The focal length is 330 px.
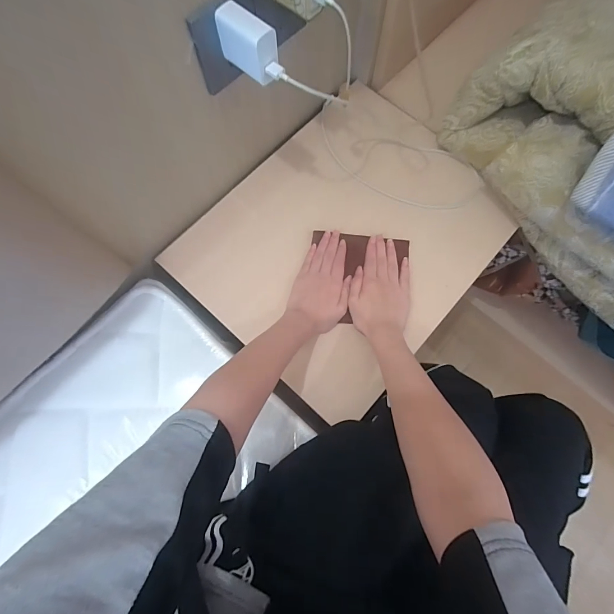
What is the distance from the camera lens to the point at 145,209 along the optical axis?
1.537 ft

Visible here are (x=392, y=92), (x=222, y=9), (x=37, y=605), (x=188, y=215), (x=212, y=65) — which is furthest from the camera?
(x=392, y=92)

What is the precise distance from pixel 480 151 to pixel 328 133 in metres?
0.25

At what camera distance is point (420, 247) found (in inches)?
21.57

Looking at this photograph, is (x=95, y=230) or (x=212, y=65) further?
(x=95, y=230)

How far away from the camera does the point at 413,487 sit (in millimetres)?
292

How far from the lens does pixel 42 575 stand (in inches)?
5.90

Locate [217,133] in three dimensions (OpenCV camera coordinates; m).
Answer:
(-0.123, -0.241, 0.468)

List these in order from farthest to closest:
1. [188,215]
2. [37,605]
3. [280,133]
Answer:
1. [280,133]
2. [188,215]
3. [37,605]

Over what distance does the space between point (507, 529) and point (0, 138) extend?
52.1cm

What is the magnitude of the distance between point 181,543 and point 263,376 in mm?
163

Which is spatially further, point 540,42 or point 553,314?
point 553,314

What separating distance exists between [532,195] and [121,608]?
0.59 metres

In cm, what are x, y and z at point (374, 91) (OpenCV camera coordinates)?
(13.2, -41.7, 64.5)

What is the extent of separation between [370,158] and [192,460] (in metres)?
0.54

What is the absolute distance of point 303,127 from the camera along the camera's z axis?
0.60 metres

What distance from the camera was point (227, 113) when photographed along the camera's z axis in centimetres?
46.2

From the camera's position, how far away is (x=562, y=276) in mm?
541

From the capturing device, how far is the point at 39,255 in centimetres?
40.5

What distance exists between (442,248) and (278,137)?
0.34m

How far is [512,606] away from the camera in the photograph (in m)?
0.19

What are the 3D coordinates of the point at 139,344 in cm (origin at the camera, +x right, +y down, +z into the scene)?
(-24.5, 5.5, 49.8)

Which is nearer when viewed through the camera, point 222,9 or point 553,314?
point 222,9
